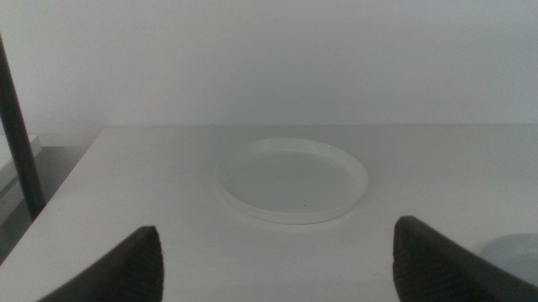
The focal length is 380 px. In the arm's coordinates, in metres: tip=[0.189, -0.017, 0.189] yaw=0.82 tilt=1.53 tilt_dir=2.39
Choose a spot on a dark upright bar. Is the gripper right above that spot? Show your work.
Dark upright bar: at (18, 143)
Going straight down, the gripper lands: below the image
Gap right in the image: about -0.261 m
Gap up in the image: about 0.274 m
Image right, in the arm's axes = (cos(yaw), sin(yaw)) = (cos(0.82), sin(0.82)) = (0.682, 0.731)
Image up, in the arm's axes = (-sin(yaw), cos(yaw)) = (-0.731, 0.682)
Move = gap right * image right + gap up * image up = -0.261 * (0.682, 0.731) + 0.274 * (-0.731, 0.682) = (-0.378, -0.004) m
New position = tip + move = (0.189, -0.017) + (-0.378, -0.004) = (-0.189, -0.021) m
Length of the move = sqrt((-0.378)^2 + (-0.004)^2) = 0.378 m
Lined up (within 0.02 m)? 0.378 >= 0.02, so no
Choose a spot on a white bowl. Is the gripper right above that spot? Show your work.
White bowl: at (292, 179)
Going straight down, the gripper lands: below the image
Gap right in the image: about 0.035 m
Gap up in the image: about 0.329 m
Image right, in the arm's axes = (cos(yaw), sin(yaw)) = (cos(0.82), sin(0.82)) = (0.682, 0.731)
Image up, in the arm's axes = (-sin(yaw), cos(yaw)) = (-0.731, 0.682)
Move = gap right * image right + gap up * image up = 0.035 * (0.682, 0.731) + 0.329 * (-0.731, 0.682) = (-0.217, 0.250) m
New position = tip + move = (0.189, -0.017) + (-0.217, 0.250) = (-0.028, 0.233) m
Length of the move = sqrt((-0.217)^2 + 0.250^2) = 0.331 m
Lined up (within 0.02 m)? 0.331 >= 0.02, so no
